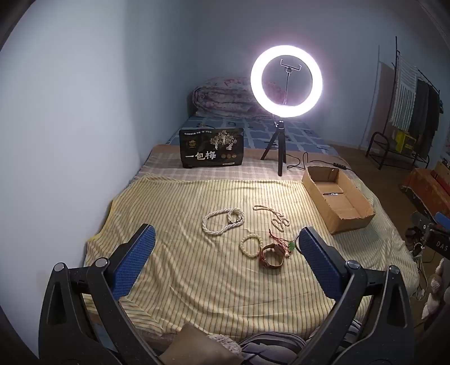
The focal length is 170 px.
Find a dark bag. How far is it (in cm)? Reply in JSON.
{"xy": [202, 147], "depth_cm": 61.7}
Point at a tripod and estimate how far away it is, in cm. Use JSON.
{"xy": [278, 124], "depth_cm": 59.1}
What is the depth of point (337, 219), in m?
0.36
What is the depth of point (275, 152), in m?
0.79
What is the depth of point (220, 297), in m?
0.27
